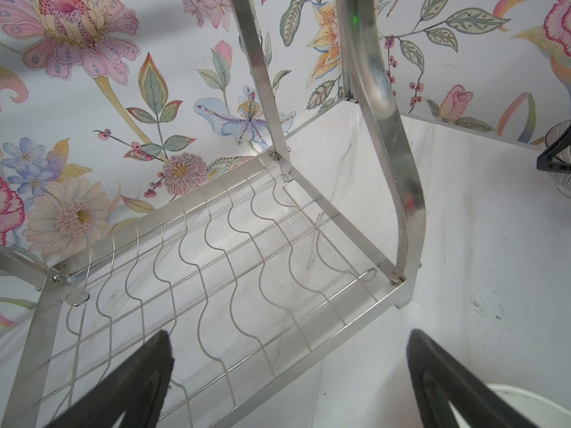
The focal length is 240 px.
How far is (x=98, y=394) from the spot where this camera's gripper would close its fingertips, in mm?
59

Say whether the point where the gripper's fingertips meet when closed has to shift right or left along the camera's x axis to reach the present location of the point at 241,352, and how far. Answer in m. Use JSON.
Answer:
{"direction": "left", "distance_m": 0.050}

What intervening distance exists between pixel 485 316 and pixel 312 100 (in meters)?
0.538

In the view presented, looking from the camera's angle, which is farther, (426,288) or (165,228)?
(165,228)

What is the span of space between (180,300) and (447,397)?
1.092ft

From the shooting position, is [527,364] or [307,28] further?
[307,28]

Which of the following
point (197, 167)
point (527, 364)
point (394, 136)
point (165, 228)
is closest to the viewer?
point (394, 136)

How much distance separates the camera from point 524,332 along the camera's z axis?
0.725 feet

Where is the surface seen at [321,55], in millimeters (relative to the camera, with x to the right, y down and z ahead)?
(85, -352, 560)

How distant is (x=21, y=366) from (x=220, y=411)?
0.690ft

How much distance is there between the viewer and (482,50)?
1.285 ft

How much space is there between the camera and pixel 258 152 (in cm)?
56.6

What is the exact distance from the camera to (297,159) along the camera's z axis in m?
0.481

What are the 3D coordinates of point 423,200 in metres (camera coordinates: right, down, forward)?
(0.101, -0.009, 0.174)

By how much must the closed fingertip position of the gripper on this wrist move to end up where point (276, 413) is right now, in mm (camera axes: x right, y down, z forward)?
(-9, 127, 137)

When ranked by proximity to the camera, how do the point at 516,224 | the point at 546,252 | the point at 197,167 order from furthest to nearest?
the point at 197,167, the point at 516,224, the point at 546,252

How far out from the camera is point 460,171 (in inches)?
14.06

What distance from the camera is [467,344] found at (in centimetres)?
22.6

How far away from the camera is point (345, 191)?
1.284ft

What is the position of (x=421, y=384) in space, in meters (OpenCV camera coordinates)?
(0.048, 0.056, 0.086)

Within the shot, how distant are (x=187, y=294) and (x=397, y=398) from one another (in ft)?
0.884

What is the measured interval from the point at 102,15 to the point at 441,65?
22.46 inches

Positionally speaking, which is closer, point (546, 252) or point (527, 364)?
point (527, 364)

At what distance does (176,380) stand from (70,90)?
1.300 ft

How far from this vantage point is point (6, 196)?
1.171 feet

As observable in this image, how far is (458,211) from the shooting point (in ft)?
1.035

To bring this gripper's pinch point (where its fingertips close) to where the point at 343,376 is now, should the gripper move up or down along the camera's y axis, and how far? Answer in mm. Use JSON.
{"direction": "down", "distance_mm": 99}
